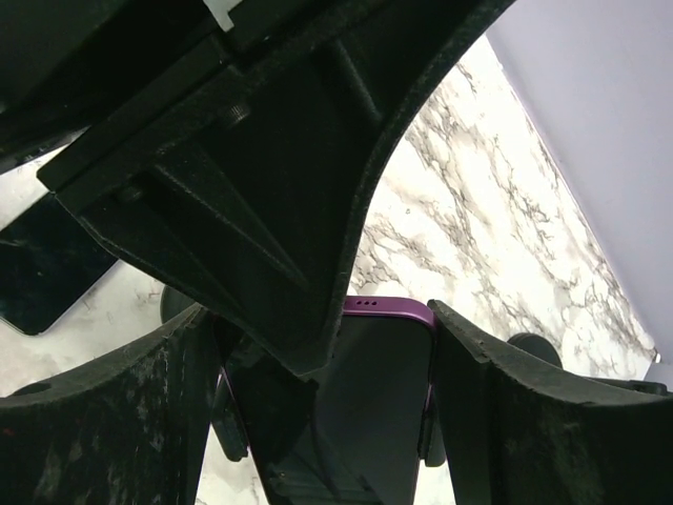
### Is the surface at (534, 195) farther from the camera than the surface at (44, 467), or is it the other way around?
The farther one is the surface at (534, 195).

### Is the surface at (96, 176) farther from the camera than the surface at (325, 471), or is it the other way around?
The farther one is the surface at (325, 471).

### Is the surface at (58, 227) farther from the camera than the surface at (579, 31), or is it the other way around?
The farther one is the surface at (579, 31).

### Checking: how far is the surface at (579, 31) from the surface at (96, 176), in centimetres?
approx 62.4 cm

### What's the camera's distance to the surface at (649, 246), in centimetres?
The depth is 60.6 cm.

